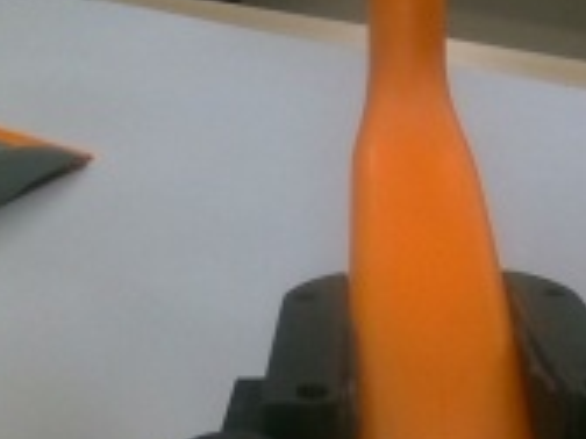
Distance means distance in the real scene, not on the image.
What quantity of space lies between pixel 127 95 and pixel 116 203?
0.108 metres

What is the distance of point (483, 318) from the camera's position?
88 millimetres

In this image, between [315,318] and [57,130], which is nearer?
[315,318]

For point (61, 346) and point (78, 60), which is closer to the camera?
point (61, 346)

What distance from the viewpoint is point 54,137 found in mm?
345

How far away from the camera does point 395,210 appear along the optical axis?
0.095m

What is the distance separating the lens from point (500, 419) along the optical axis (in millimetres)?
81

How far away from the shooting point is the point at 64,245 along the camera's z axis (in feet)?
0.876

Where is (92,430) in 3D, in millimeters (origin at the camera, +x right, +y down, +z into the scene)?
(-50, 53, 191)

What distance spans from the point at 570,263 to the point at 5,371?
0.175m

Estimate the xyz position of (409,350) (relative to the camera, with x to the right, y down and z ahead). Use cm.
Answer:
(1.4, 1.5, 8.7)

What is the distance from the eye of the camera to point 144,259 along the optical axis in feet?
0.843

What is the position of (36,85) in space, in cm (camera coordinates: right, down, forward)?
(-12.8, -6.7, 40.1)

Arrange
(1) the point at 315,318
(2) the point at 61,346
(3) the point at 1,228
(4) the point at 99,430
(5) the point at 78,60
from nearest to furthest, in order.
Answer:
(1) the point at 315,318
(4) the point at 99,430
(2) the point at 61,346
(3) the point at 1,228
(5) the point at 78,60

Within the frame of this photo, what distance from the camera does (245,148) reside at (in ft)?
1.072

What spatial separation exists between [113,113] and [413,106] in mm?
279

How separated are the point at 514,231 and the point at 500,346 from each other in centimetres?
18.1

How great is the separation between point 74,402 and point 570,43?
4.500 ft

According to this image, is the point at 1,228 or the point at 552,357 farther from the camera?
the point at 1,228

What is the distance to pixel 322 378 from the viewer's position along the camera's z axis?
0.080 m

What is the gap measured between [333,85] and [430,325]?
307 millimetres

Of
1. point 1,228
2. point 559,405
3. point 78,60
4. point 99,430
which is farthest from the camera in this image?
point 78,60

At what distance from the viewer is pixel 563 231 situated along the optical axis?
25.8 centimetres
